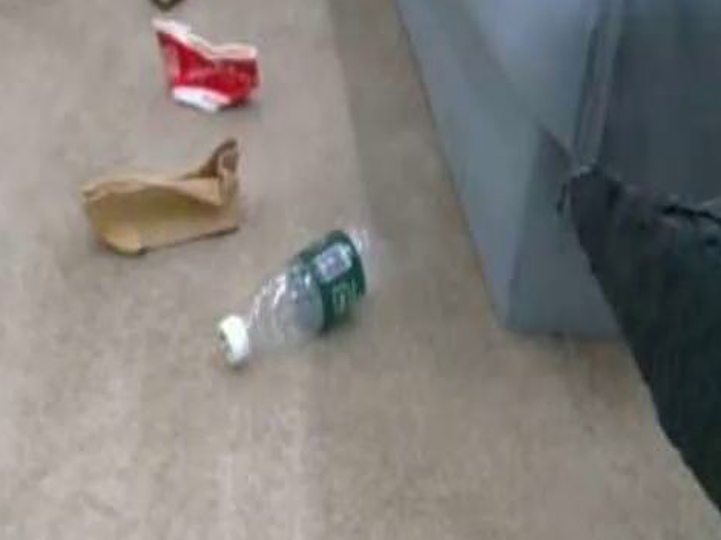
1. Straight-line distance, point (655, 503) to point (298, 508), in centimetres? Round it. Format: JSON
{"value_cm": 30}
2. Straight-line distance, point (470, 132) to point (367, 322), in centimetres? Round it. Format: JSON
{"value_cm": 22}
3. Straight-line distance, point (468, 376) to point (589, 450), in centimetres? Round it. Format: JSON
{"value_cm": 11}
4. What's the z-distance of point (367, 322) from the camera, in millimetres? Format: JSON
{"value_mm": 794}
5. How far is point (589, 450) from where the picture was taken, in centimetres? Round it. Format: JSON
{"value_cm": 72}
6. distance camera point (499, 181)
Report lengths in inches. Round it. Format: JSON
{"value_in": 31}
